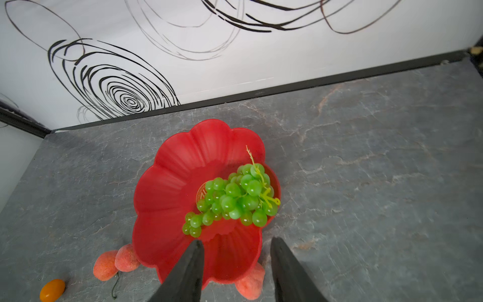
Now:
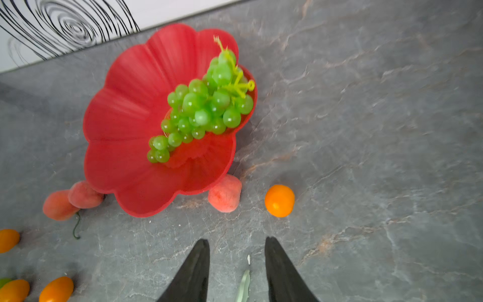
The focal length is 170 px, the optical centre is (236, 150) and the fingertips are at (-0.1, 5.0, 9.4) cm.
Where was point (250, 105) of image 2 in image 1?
[275, 207]
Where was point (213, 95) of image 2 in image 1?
[244, 195]
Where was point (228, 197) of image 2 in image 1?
[253, 288]
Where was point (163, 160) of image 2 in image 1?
[196, 235]
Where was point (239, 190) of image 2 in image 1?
[262, 278]
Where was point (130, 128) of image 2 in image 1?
[169, 198]
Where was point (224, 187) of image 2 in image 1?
[250, 277]
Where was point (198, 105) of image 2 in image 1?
[232, 205]
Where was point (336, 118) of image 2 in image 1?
[351, 215]
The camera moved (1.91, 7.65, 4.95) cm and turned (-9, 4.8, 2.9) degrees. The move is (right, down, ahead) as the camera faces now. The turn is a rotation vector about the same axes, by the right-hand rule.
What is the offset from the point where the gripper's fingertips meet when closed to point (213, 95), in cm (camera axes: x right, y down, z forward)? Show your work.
In image 1: (244, 195)
Lens distortion: small, but non-square pixels can throw off triangulation
Depth ≈ 18.1 cm
Right of the camera ≈ -2.4 cm
Down from the camera ≈ -5.5 cm
Offset = (right, down, depth) - fingertips = (-2.4, -5.5, 18.1) - (-0.1, 5.0, 9.4) = (-2.3, -10.5, 8.7) cm
If I closed now, would that point be between the fingertips? no
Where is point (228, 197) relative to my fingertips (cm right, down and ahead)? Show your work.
In image 1: (253, 288)
Lens distortion: small, but non-square pixels can throw off triangulation
Depth ≈ 18.5 cm
Right of the camera ≈ -0.9 cm
Down from the camera ≈ 4.8 cm
Offset = (right, down, depth) - fingertips = (-0.9, 4.8, 18.5) - (-0.1, 5.0, 9.4) = (-0.8, -0.2, 9.1) cm
If I closed now, would that point be between the fingertips? no
